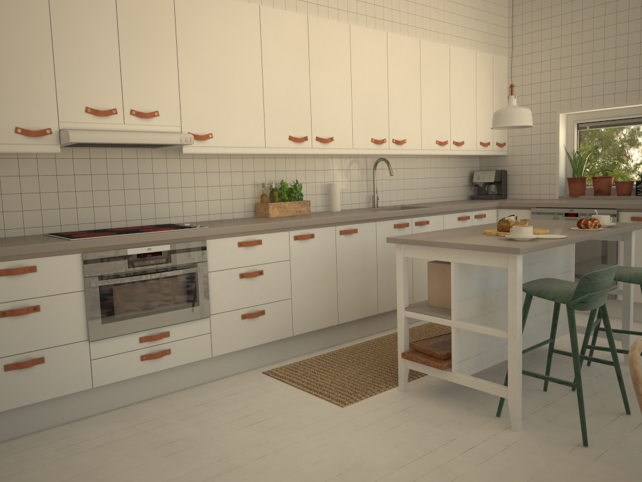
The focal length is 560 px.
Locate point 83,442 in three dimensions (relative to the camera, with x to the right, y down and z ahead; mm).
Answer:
(-1115, 963, 2611)

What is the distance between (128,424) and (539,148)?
438cm

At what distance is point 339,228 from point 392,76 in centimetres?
143

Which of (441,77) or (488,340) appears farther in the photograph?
(441,77)

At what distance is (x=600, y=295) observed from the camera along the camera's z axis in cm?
252

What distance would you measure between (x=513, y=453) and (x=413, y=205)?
9.24ft

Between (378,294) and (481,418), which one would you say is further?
(378,294)

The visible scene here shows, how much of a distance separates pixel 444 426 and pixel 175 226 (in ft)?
6.22

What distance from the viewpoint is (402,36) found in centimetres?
450

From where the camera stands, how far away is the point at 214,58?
3419 mm

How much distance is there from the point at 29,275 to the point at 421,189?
359 cm

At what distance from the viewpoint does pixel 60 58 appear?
9.36ft

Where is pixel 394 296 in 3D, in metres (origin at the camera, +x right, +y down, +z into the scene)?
(0.56, 0.46, 4.28)

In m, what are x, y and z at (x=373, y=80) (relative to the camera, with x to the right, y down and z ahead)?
(0.41, -1.21, 4.32)

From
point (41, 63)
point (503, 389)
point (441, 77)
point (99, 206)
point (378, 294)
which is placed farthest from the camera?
point (441, 77)

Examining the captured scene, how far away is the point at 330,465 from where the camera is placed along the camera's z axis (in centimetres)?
232

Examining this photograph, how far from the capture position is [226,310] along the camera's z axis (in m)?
3.32

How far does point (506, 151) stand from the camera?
558 centimetres

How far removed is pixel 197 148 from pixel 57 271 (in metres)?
1.12

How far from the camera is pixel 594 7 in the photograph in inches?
191

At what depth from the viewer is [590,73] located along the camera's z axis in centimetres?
492

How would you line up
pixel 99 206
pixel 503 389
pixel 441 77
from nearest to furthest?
pixel 503 389 < pixel 99 206 < pixel 441 77

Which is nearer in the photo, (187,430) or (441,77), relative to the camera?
(187,430)
